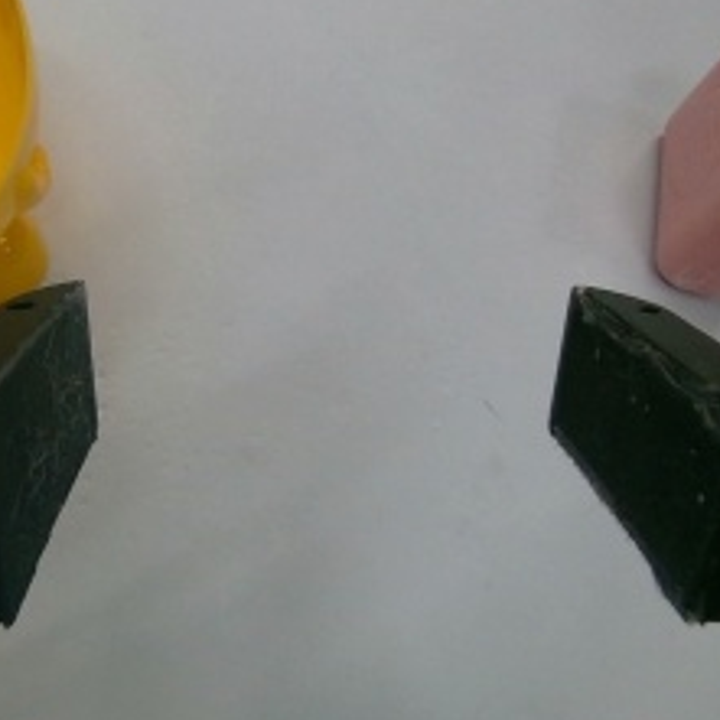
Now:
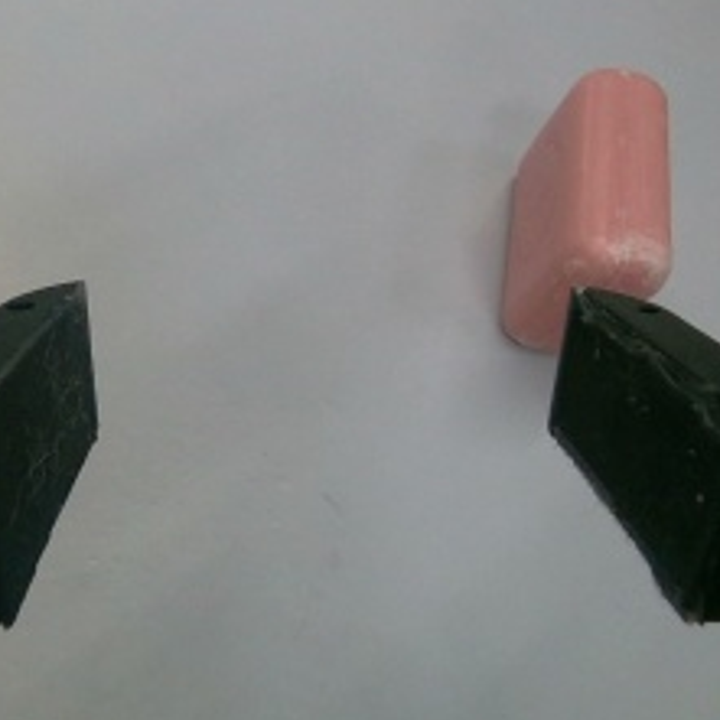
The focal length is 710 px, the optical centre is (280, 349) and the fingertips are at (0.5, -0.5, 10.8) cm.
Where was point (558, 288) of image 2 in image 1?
out of view
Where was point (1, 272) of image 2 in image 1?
[167, 165]
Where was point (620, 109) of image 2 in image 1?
out of view
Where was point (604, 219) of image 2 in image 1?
out of view
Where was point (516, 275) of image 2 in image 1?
[672, 215]
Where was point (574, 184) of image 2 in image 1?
out of view
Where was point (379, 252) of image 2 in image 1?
[529, 188]
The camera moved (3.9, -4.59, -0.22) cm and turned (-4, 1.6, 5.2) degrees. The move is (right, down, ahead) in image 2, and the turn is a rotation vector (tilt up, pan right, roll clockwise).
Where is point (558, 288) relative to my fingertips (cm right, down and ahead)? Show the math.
Same point in image 1: out of view, so can't triangulate
Depth by eye ≈ 19.7 cm
Right of the camera = (x − centre x) × depth / focal length = (558 − 280) × 19.7 / 710 = 7.7 cm
Down from the camera = (y − centre y) × depth / focal length = (288 − 349) × 19.7 / 710 = -1.7 cm
Offset = (right, down, depth) − fingertips = (7.7, -1.7, 19.7) − (0.5, -0.5, 10.8) = (7.2, -1.2, 8.9) cm
Between the fingers? no
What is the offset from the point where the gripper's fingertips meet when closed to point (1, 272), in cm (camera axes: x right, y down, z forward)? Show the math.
Same point in image 1: (167, 165)
Lens distortion: small
With the camera's turn undone = (167, 165) rotated by (4, -1.6, -5.2) degrees = (125, 122)
Disparity in y = 122 − 272 = -150 px
Pixels from centre = 122 − 349 = -227 px
Depth = (focal length × move down − pixels from centre × move ahead) / disparity = (710 × (-4.59) − (-227) × (-0.22)) / (-150) = (-3258.9 − 49.94) / (-150) = -3308.84 / (-150) = 22.1 cm
Right of the camera = (x − centre x) × depth / focal length = (1 − 280) × 22.1 / 710 = -8.7 cm
Down from the camera = (y − centre y) × depth / focal length = (272 − 349) × 22.1 / 710 = -2.4 cm
Offset = (right, down, depth) − fingertips = (-8.7, -2.4, 22.1) − (0.5, -0.5, 10.8) = (-9.2, -1.9, 11.3) cm
Between the fingers? no
